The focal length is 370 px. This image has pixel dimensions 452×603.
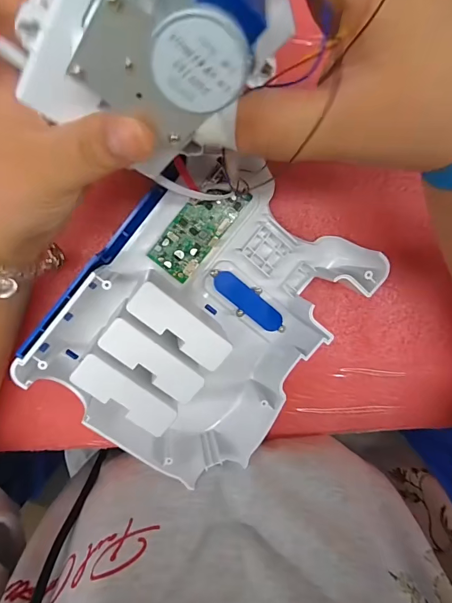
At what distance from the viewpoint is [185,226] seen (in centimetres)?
23.8

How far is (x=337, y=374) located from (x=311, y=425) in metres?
0.041

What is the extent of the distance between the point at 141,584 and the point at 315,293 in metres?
0.196

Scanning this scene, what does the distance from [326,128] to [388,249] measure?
0.499 ft

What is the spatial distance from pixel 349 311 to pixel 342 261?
3.7 centimetres

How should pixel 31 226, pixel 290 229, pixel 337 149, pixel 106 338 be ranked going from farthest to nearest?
1. pixel 290 229
2. pixel 106 338
3. pixel 31 226
4. pixel 337 149

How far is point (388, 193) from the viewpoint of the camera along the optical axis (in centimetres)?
24.8

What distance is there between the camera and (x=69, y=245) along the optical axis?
0.247 m

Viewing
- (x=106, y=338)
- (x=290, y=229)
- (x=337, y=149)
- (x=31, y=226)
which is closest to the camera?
(x=337, y=149)

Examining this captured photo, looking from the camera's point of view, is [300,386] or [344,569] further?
[300,386]

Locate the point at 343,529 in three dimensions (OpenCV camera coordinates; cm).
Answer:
(6.1, 12.0, 19.4)

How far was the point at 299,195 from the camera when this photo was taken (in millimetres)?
253

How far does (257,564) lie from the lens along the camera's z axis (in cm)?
19.4

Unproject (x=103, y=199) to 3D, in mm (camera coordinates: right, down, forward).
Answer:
(-83, -69, 253)

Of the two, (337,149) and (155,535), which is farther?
(155,535)

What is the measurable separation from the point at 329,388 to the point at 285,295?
0.252ft

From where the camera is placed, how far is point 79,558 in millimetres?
198

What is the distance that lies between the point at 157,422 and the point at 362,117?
6.61 inches

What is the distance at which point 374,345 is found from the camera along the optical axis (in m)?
0.264

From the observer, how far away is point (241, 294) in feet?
0.783

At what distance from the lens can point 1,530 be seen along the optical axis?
0.224 m

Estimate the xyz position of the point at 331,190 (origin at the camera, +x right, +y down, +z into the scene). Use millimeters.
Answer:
(70, -74, 254)

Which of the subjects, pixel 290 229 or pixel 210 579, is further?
pixel 290 229
